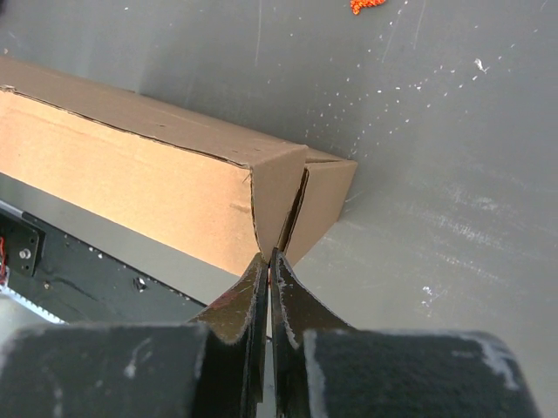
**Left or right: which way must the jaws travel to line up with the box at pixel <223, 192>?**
Left, judging by the image.

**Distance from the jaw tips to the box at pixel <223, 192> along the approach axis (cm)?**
2.6 cm more.

